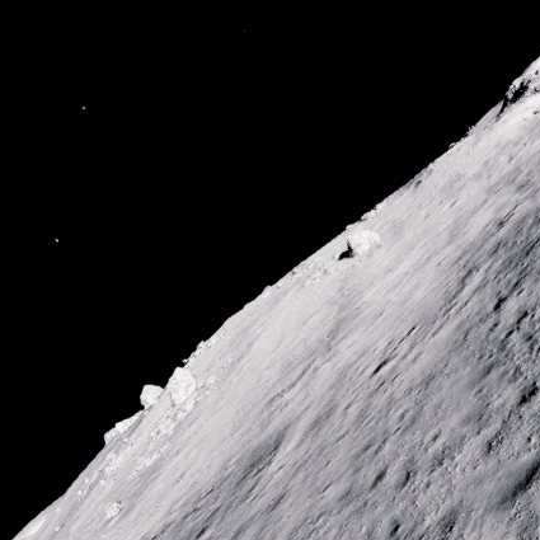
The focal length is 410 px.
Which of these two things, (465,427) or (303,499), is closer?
(465,427)

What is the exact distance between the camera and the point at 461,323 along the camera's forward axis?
1392cm

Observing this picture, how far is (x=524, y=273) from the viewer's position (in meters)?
13.4

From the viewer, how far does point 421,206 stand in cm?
4175

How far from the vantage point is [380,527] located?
7950mm

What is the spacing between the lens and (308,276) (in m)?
47.2

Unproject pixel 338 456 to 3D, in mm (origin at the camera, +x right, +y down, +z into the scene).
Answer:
(2235, 6075, 12476)

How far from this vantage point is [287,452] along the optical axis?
16442mm

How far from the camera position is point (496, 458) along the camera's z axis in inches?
279

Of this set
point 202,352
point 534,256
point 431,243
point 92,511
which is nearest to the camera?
point 534,256

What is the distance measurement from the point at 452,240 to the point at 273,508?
19.6 meters

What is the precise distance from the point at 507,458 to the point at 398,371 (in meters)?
7.87

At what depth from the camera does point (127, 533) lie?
80.7 ft

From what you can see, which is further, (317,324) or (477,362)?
(317,324)

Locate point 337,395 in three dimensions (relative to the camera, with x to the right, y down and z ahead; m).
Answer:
(3.09, 5.76, 17.75)

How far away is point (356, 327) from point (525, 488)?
19194 mm

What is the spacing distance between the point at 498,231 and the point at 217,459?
20.1m

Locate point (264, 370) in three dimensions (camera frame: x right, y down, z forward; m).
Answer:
(-0.32, 8.20, 32.12)

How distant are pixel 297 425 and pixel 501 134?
39.2m

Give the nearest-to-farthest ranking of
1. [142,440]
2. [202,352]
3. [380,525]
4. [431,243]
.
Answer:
[380,525] < [431,243] < [142,440] < [202,352]

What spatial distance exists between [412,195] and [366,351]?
34.6 m

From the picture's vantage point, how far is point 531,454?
6.49m
